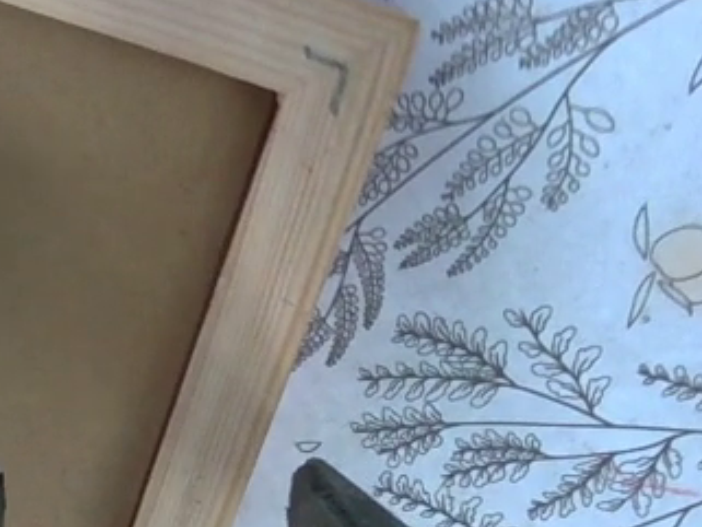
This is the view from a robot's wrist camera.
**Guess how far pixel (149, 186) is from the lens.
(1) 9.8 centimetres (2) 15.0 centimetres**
2

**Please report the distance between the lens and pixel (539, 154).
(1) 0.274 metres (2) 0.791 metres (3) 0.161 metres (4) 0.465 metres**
3

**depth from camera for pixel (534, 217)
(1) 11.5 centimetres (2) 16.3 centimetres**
2

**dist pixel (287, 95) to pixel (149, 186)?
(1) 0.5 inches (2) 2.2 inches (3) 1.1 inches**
3

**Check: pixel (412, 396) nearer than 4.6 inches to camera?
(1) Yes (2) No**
2

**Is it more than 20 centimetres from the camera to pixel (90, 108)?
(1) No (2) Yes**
1

